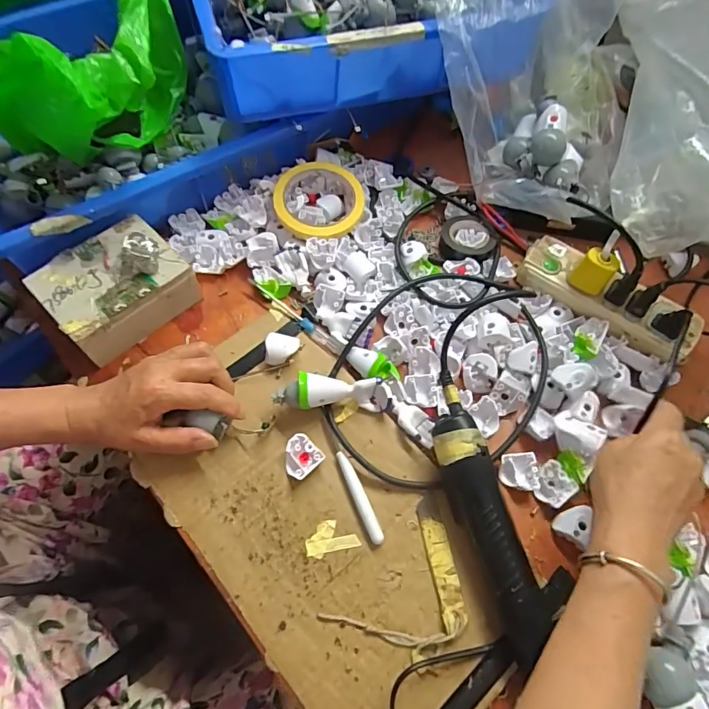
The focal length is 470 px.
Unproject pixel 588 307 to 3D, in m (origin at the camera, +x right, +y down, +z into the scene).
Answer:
(0.235, -0.047, 0.476)

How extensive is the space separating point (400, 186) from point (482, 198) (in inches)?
3.77

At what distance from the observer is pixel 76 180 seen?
0.527 meters

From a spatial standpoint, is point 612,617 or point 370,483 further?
point 370,483

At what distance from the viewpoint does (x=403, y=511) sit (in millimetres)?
396

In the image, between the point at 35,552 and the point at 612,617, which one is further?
the point at 35,552

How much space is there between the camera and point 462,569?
37.3cm

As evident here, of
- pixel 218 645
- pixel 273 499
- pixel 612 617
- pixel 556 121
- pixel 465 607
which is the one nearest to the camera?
pixel 612 617

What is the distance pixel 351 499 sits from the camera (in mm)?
399

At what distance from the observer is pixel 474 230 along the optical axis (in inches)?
21.15

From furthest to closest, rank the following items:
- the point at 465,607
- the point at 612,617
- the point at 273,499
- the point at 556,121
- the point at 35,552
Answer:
the point at 556,121, the point at 35,552, the point at 273,499, the point at 465,607, the point at 612,617

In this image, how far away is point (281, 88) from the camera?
484 millimetres

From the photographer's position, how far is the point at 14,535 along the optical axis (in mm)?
435

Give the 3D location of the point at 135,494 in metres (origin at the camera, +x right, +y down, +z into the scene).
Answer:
(-0.288, 0.184, 0.623)

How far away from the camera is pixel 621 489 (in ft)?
1.041

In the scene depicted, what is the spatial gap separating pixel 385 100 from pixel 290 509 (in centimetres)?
44.9

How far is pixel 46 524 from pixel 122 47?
0.440 m

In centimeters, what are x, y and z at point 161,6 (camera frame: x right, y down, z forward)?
(-21.2, -38.3, 52.1)

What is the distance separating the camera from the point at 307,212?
527 mm

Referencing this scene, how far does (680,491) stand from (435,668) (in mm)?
211

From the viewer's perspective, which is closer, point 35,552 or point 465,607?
point 465,607

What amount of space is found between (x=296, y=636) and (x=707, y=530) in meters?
0.350

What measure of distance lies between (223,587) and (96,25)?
2.284 feet
